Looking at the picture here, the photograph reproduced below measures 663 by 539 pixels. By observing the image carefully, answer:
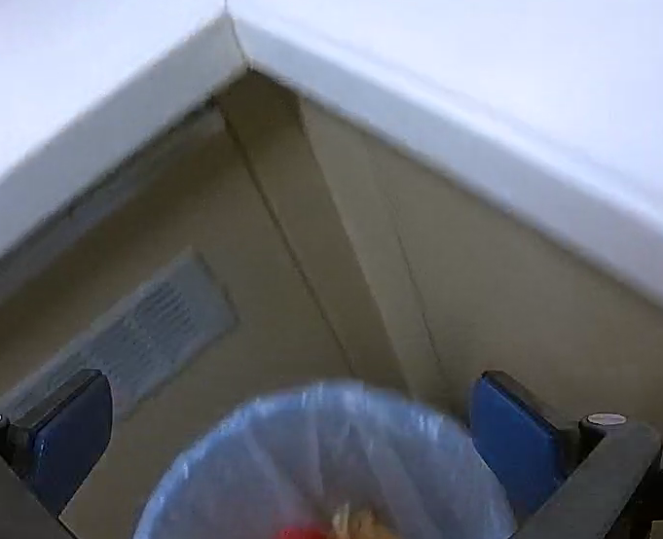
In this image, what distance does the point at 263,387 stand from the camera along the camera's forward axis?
56.9 cm

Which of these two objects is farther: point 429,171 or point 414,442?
point 414,442

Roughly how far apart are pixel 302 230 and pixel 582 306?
0.794 ft

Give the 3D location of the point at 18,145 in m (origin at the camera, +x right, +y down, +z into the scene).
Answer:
(-0.160, -0.062, 0.344)

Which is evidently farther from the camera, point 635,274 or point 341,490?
point 341,490

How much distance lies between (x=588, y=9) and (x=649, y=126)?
0.078 meters

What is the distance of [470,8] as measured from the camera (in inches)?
11.86

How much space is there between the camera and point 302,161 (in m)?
0.475

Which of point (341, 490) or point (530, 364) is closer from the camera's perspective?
point (530, 364)

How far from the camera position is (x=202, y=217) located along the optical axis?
448 mm

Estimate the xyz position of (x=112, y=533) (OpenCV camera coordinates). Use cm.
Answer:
(-17.5, 21.9, 54.7)

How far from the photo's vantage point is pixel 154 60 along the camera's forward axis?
0.354 meters

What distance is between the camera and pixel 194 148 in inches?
16.35

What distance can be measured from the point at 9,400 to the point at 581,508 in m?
0.421

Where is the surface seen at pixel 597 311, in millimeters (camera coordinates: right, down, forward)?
(115, 20, 300)

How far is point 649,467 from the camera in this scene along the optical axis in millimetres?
83

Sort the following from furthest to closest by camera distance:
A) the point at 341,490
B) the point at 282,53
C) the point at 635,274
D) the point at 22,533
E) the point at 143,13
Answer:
the point at 341,490 > the point at 143,13 > the point at 282,53 > the point at 635,274 > the point at 22,533

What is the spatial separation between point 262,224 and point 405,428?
16.3 centimetres

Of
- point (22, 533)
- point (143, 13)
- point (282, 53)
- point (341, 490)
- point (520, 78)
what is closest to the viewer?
point (22, 533)

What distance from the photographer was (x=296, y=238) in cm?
50.8

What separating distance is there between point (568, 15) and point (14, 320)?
337 millimetres

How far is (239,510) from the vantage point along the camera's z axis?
509 mm

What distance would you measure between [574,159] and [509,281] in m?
0.135
